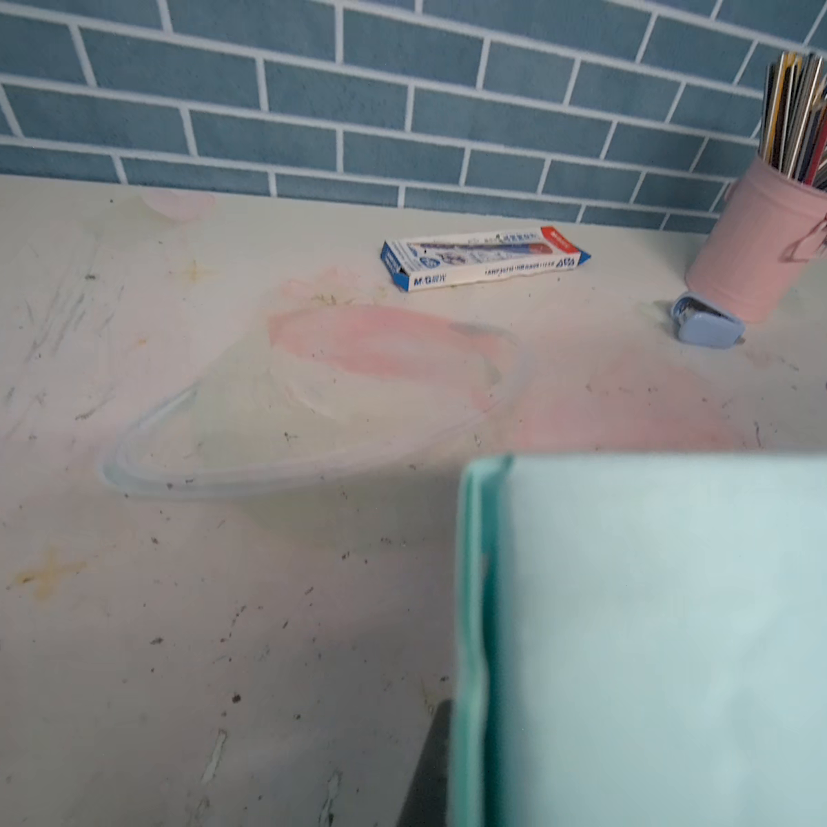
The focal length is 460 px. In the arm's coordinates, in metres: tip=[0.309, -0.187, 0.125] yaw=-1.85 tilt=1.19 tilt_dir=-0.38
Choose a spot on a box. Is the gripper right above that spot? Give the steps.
Box: pixel (474, 256)
Spot straight below the gripper: (396, 799)
Gap right in the picture ≈ 0.029 m
Gap up in the picture ≈ 0.360 m
Picture right, in the arm's axes = (cos(yaw), sin(yaw)) = (cos(-1.85), sin(-1.85)) = (-0.276, -0.961)
Picture up, in the arm's axes = (-sin(yaw), cos(yaw)) = (0.961, -0.276)
Move = gap right · picture right + gap up · picture up = 0.029 · (-0.276, -0.961) + 0.360 · (0.961, -0.276) = (0.338, -0.127) m
New position = tip + move = (0.309, -0.187) + (0.338, -0.127) = (0.647, -0.314) m
Distance to move = √(0.338² + (-0.127)²) = 0.361 m
Lined up (within 0.02 m)? 0.361 ≥ 0.02, so no
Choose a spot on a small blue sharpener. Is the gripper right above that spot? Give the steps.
Small blue sharpener: pixel (704, 325)
Spot straight below the gripper: (396, 799)
Gap right in the picture ≈ 0.236 m
Gap up in the picture ≈ 0.319 m
Picture right, in the arm's axes = (cos(yaw), sin(yaw)) = (cos(-1.85), sin(-1.85)) = (-0.276, -0.961)
Picture up, in the arm's axes = (-sin(yaw), cos(yaw)) = (0.961, -0.276)
Move = gap right · picture right + gap up · picture up = 0.236 · (-0.276, -0.961) + 0.319 · (0.961, -0.276) = (0.241, -0.315) m
New position = tip + move = (0.309, -0.187) + (0.241, -0.315) = (0.550, -0.502) m
Distance to move = √(0.241² + (-0.315)²) = 0.397 m
Lined up (within 0.02 m)? 0.397 ≥ 0.02, so no
